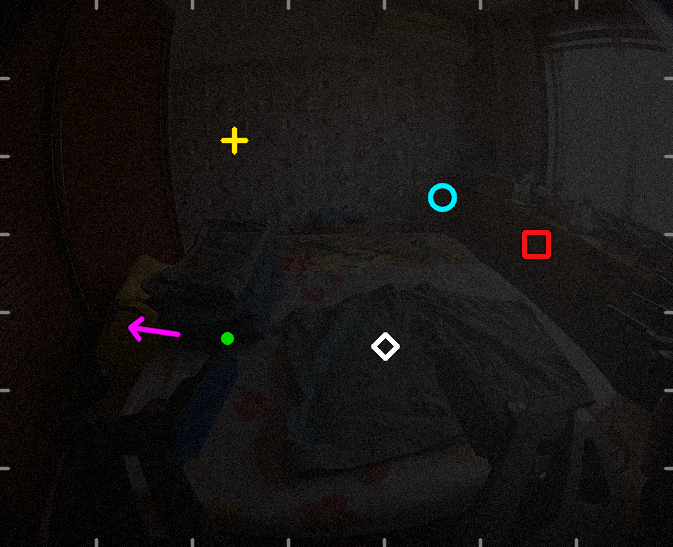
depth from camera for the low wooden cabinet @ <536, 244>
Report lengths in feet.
Approximately 4ft.
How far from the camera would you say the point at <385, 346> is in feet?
I'd estimate 1ft.
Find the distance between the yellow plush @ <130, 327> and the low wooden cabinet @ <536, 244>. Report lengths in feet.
I get 6ft.
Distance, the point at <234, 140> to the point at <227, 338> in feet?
Estimated: 6ft.
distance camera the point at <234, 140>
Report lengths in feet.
6ft, roughly.
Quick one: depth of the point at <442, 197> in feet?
The point at <442, 197> sits about 7ft away.
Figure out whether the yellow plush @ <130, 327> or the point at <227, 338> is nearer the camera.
It looks like the point at <227, 338> is nearer.
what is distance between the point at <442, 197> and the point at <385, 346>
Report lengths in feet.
About 7ft.
